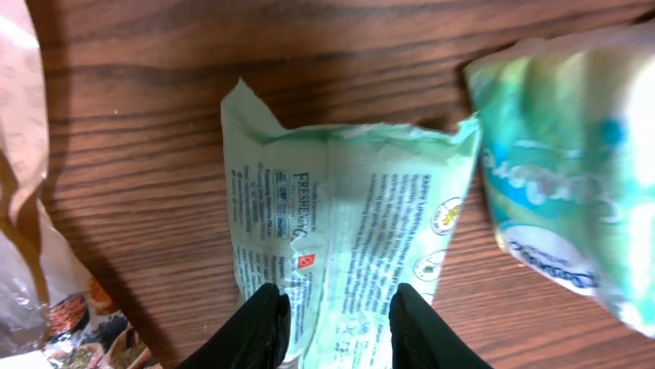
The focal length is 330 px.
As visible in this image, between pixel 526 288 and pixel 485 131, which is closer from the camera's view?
pixel 485 131

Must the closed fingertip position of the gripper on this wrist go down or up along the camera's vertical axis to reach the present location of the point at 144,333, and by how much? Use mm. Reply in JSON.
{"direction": "down", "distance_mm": 32}

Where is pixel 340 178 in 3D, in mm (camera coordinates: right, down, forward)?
(3, -2, 96)

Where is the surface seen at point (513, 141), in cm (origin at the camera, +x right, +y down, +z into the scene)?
(5.3, -1.2, 9.6)

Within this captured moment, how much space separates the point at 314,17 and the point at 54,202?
0.363 ft

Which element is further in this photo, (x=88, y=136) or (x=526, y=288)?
(x=526, y=288)

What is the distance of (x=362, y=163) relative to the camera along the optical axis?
0.094 meters

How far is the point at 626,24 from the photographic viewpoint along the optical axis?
0.106 metres

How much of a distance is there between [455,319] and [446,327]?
101 millimetres

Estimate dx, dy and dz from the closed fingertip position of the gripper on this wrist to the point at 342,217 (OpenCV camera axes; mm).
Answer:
(5, -24, 7)

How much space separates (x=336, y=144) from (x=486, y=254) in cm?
9.2

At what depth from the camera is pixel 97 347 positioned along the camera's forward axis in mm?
117

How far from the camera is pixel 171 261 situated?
0.432 ft

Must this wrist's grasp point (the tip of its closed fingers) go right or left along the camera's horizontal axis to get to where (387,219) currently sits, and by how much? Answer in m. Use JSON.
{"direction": "right", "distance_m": 0.019}

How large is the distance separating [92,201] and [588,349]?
24.3cm

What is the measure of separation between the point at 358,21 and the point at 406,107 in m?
0.031

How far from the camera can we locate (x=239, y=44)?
0.101 meters

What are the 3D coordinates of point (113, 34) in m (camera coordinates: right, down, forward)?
(-0.063, -0.044, 0.097)

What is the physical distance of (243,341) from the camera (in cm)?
6.3

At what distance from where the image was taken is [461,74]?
0.359ft

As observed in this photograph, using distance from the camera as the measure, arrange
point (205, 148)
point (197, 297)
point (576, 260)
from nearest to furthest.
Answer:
point (576, 260) → point (205, 148) → point (197, 297)

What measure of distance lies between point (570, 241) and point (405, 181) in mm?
48

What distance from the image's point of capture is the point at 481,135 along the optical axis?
0.344 ft

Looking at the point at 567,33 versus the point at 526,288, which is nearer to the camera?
the point at 567,33

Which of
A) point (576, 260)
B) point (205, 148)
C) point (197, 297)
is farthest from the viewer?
point (197, 297)

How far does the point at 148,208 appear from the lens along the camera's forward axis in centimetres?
12.1

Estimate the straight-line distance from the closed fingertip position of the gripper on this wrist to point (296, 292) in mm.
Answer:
20
